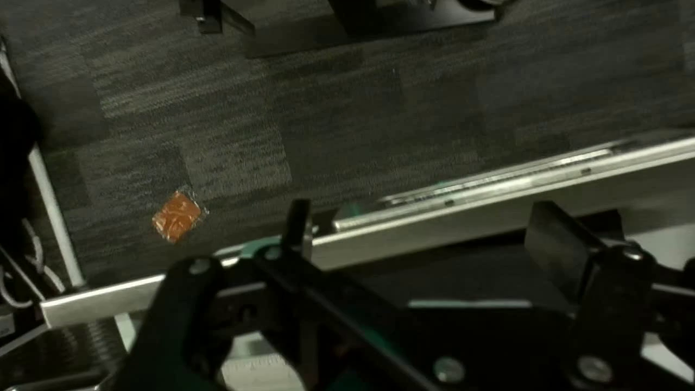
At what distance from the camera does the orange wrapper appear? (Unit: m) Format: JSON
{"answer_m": 1.34}

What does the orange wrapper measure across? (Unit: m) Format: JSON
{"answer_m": 0.13}

